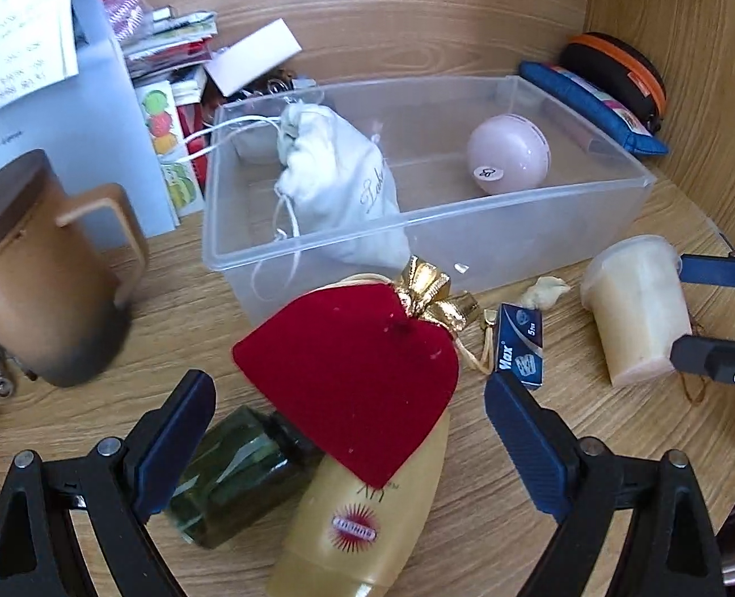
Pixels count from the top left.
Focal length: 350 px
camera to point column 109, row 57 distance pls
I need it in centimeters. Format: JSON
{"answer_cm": 12.0}
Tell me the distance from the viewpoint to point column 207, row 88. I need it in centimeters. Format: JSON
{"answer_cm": 21.7}
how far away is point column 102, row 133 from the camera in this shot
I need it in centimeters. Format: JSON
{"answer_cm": 15.7}
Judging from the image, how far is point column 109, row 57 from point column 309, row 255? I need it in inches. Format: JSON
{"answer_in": 6.8}
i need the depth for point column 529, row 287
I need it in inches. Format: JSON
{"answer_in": 7.9}
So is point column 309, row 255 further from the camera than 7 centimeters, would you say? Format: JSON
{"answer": true}
